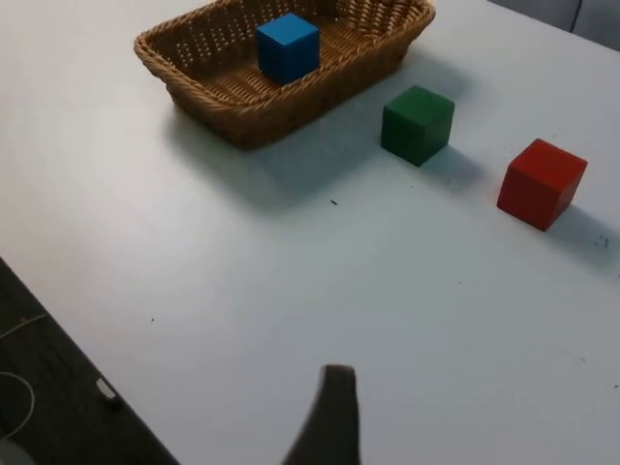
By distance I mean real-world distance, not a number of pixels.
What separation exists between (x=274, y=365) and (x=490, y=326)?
0.170m

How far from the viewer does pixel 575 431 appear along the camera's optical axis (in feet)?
1.324

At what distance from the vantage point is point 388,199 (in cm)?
55.6

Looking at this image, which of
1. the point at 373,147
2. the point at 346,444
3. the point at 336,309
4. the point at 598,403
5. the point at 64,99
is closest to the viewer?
the point at 346,444

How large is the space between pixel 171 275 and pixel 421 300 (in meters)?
0.209

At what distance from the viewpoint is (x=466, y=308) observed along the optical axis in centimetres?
47.2

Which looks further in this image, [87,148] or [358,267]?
[87,148]

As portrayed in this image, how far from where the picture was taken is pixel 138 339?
457 mm

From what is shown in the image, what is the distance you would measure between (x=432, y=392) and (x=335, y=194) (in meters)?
0.217

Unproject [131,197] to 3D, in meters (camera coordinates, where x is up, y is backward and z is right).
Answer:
(0.050, -0.562, -0.169)

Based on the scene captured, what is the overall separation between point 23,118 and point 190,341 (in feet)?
1.183

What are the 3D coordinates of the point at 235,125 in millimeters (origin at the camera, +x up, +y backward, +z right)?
(118, -560, -69)

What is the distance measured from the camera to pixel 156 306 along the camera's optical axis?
1.564ft

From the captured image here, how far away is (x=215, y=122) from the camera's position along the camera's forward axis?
1.938ft

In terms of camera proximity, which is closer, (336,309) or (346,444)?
(346,444)

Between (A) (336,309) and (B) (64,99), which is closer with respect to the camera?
(A) (336,309)

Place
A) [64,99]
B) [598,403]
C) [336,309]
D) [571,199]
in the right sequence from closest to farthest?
[598,403]
[336,309]
[571,199]
[64,99]

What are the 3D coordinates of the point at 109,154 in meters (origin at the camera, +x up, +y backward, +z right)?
(0.097, -0.605, -0.203)

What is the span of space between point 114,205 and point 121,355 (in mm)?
166

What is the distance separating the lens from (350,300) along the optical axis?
47.8 cm

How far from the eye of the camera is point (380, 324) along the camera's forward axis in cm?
46.2

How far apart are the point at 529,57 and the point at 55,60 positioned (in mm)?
570

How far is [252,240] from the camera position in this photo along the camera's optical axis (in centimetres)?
52.3
